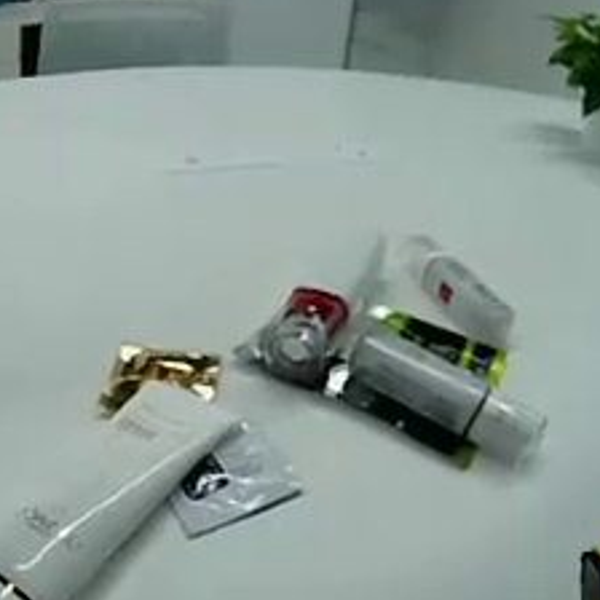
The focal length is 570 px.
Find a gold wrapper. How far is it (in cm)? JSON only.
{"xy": [191, 370], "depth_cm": 34.3}
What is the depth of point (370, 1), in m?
3.158
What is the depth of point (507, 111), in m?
1.140
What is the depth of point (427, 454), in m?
0.305
